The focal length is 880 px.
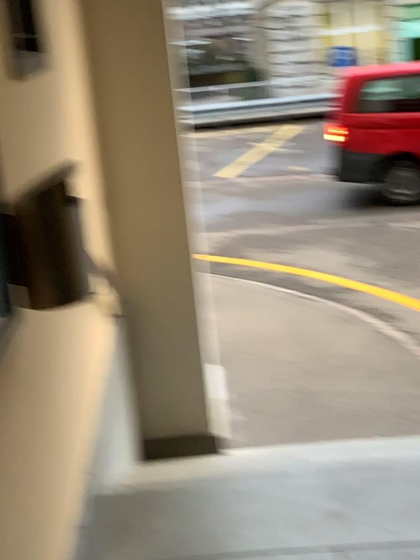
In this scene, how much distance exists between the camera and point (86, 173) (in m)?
4.43

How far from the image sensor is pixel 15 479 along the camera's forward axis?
2060 millimetres

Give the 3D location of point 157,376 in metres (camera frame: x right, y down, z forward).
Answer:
(-0.28, 0.51, 4.80)

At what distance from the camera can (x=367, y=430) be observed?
4742 millimetres

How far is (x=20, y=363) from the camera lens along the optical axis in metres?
2.34

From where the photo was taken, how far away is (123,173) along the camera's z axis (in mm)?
4519

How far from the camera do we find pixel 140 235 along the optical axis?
4.59m

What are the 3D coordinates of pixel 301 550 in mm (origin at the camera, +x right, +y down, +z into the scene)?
(250, 728, 2499)

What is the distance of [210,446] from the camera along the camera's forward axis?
4.91 m

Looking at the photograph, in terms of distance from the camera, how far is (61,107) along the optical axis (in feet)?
12.9

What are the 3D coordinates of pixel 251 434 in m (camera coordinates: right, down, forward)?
(0.23, 0.83, 4.91)

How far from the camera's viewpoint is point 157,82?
436cm
